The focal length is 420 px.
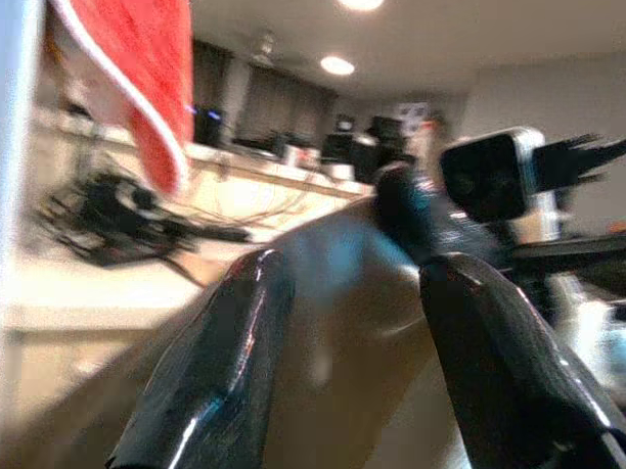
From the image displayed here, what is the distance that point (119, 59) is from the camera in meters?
0.341

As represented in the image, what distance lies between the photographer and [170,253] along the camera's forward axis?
2.638 ft

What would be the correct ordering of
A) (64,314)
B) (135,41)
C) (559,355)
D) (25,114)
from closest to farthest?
(559,355) → (25,114) → (135,41) → (64,314)

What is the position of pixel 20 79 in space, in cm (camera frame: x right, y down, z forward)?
(-18.7, -10.0, 26.2)

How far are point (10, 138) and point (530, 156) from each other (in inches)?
12.11

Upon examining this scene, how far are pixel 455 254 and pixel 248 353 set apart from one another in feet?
0.169

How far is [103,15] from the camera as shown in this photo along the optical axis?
0.324m

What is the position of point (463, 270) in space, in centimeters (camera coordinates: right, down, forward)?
(3.0, 0.7, 8.2)

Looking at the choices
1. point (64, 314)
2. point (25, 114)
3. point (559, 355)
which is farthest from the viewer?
point (64, 314)

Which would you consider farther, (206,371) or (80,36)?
(80,36)

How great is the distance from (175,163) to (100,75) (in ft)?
0.316

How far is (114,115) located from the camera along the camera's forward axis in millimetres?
398

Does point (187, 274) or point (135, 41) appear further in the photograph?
point (187, 274)

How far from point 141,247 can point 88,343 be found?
0.851 ft

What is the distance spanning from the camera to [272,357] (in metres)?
0.074

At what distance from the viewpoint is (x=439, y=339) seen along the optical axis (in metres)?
0.091

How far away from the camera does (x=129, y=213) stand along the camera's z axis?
837mm

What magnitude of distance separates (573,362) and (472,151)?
5.93 inches

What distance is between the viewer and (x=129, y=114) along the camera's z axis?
0.382 metres

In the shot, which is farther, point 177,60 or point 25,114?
point 177,60

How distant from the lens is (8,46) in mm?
256

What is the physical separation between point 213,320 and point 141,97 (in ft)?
1.098

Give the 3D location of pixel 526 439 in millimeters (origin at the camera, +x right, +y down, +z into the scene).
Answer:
(32, 31, 61)
